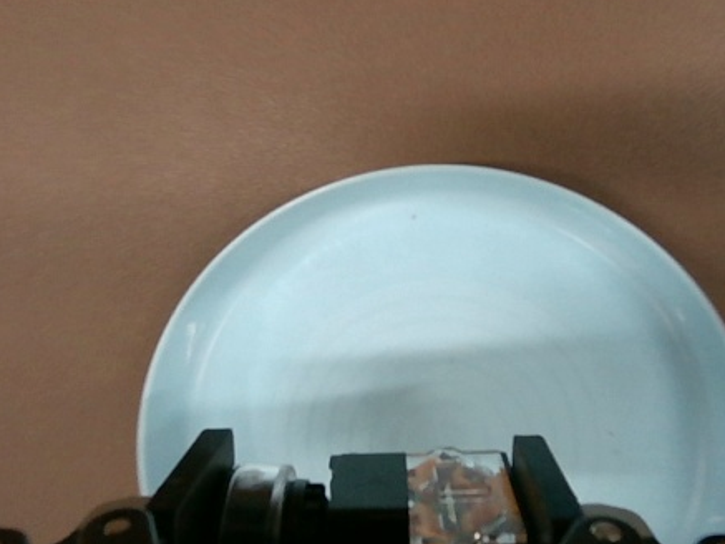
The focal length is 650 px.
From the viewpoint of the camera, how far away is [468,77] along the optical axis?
0.622 feet

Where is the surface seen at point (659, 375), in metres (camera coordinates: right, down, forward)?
(0.091, 0.032, 0.191)

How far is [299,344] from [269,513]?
0.250 feet

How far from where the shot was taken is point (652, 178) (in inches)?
7.41

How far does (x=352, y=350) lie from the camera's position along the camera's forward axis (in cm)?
20.5

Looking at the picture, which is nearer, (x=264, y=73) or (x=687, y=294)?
(x=687, y=294)

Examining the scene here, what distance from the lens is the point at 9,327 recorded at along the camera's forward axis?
22.5cm

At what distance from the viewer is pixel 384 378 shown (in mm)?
206

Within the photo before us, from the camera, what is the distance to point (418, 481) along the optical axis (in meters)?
0.15

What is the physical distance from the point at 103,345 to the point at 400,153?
118 millimetres

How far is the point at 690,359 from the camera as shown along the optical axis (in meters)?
0.18

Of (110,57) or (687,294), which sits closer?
(687,294)

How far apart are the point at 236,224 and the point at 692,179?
5.61 inches

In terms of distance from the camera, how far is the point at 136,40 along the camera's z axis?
0.20 m

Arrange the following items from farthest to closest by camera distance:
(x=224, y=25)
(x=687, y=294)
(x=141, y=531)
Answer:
(x=224, y=25)
(x=687, y=294)
(x=141, y=531)

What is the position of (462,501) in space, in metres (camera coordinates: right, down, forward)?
(0.022, 0.050, 0.141)

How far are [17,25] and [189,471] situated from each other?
0.15 m

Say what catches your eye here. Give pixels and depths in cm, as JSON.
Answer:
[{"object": "pale blue plate", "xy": [443, 297], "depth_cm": 19.7}, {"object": "orange switch", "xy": [425, 514], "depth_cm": 13.8}]
